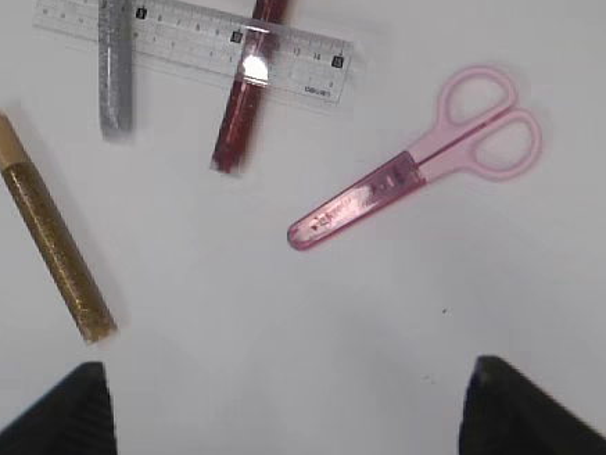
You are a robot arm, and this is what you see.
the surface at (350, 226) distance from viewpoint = 12.6 inches
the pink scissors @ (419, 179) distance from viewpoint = 12.3 inches
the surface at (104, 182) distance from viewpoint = 13.6 inches
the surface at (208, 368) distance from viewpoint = 13.0 inches
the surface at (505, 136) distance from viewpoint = 12.2 inches
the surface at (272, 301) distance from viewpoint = 12.8 inches
